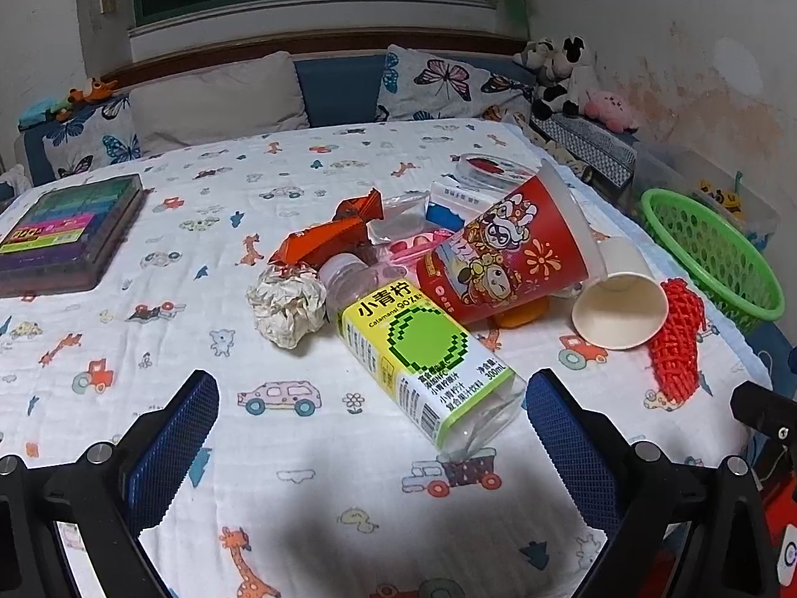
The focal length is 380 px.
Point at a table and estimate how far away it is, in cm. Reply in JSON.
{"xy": [62, 403], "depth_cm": 20.9}
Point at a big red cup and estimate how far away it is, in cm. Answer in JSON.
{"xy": [512, 254], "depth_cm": 21.6}
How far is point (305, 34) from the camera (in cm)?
146.8
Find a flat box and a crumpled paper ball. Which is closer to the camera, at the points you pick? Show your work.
Flat box: at (65, 233), depth ≈ 32.8 cm
Crumpled paper ball: at (288, 302), depth ≈ 23.7 cm
Depths: 23.7 < 32.8
Closer: crumpled paper ball
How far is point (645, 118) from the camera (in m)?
1.02
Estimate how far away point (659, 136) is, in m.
0.97
